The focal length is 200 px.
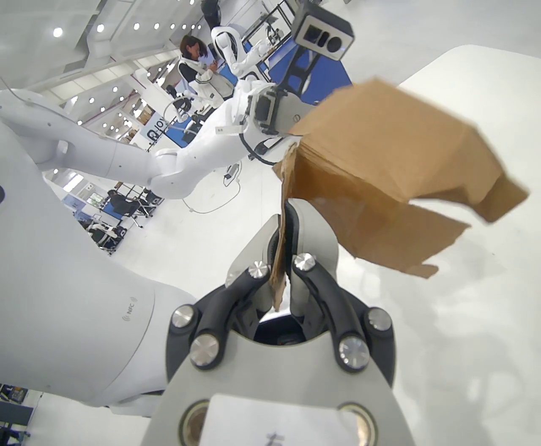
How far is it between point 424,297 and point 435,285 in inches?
0.97

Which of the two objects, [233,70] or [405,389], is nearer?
[405,389]

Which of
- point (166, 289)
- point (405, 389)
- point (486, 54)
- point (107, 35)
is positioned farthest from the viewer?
point (107, 35)

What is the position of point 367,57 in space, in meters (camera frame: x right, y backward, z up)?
(1.130, -2.517, 1.968)

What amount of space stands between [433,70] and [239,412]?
0.81 m

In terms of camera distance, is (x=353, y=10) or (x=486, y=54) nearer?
(x=486, y=54)

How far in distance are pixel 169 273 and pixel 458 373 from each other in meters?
3.00

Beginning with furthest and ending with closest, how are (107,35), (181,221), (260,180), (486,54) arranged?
(107,35) → (181,221) → (260,180) → (486,54)

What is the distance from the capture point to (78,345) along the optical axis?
0.24m

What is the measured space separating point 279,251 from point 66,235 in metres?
0.35

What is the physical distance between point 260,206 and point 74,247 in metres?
1.94

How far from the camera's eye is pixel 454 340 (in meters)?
0.24

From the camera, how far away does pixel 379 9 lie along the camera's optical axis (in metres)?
3.17

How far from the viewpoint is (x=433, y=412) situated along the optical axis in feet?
0.72

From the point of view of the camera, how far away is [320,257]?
9.6 centimetres

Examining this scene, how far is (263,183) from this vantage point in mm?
2460

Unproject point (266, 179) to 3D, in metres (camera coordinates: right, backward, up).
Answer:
(-0.127, -2.497, 0.416)

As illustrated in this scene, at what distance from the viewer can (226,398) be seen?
48mm

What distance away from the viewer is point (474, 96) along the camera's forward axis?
0.43 meters

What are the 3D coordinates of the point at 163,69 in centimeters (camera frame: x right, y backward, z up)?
(-338.9, -578.3, 425.9)

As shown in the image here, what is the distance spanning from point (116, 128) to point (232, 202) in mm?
5626

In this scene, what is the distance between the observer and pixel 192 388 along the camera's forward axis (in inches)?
2.01

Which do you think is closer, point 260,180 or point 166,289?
point 166,289
